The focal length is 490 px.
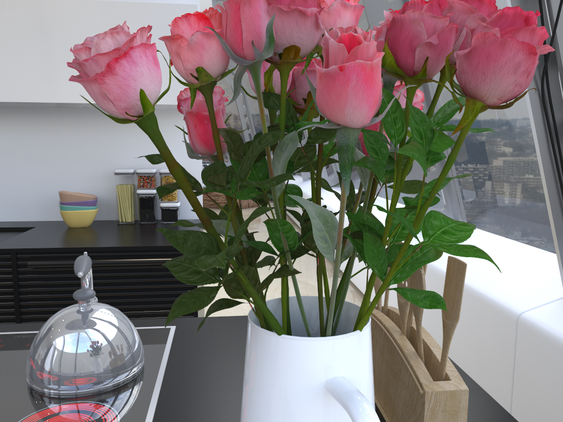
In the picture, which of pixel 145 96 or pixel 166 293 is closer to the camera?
pixel 145 96

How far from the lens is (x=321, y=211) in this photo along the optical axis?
369 millimetres

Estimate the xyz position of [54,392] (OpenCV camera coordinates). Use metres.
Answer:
(-0.41, 0.33, 0.88)

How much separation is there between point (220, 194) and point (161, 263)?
7958 mm

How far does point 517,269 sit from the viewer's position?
2393mm

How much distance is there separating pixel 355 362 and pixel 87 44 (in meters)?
0.33

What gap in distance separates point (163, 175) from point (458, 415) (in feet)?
7.77

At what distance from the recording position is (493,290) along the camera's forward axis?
2250 millimetres

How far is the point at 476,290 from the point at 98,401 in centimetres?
193

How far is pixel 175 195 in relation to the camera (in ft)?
9.26

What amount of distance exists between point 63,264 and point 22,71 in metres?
1.06

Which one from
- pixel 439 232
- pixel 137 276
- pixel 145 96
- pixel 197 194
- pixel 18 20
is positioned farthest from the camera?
pixel 18 20

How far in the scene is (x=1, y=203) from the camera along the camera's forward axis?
2867 millimetres

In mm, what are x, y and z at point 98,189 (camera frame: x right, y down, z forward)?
(-1096, -130, 2924)

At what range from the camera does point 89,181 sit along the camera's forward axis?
2.91 meters

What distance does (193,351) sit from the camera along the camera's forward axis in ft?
3.51

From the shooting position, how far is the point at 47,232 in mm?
2527

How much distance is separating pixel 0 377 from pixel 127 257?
1.27m

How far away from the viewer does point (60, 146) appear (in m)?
2.86

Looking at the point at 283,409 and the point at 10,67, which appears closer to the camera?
the point at 283,409

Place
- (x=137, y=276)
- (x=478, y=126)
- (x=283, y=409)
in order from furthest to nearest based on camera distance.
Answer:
(x=478, y=126) > (x=137, y=276) > (x=283, y=409)

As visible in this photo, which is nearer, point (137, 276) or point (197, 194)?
point (197, 194)

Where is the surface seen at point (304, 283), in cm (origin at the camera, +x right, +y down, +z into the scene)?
(22, 70, 469)
